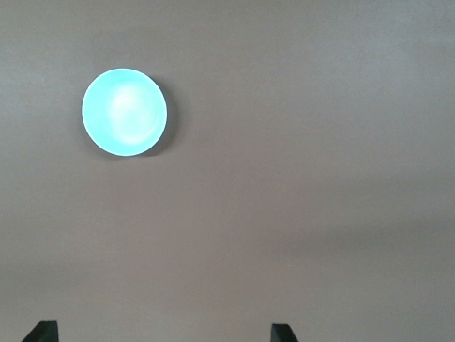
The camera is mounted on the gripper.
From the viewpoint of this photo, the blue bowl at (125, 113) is 54.5 centimeters away.
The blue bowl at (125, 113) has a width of 12.2 centimeters.
